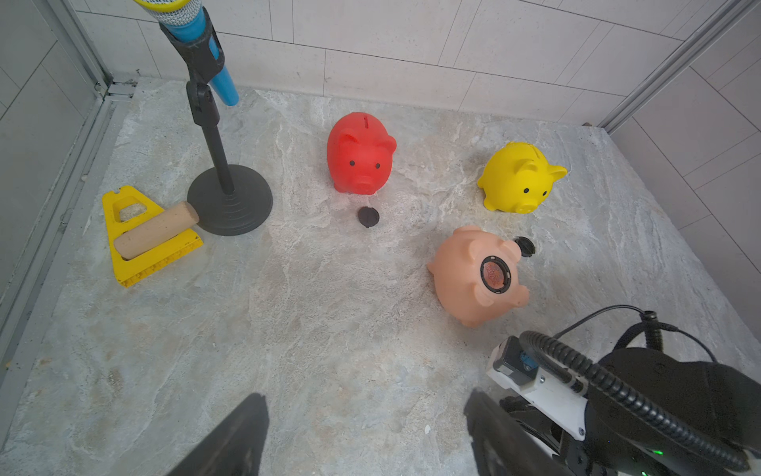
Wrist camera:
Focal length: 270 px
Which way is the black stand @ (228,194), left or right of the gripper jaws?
Left.
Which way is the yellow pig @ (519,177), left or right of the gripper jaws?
Right.
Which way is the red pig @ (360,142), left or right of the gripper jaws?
Left.
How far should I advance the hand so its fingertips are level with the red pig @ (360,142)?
Roughly 32.9cm.
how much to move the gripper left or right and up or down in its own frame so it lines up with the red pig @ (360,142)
Left: 1.1cm / up: 4.6cm.
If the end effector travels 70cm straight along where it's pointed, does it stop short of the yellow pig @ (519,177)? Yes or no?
No.
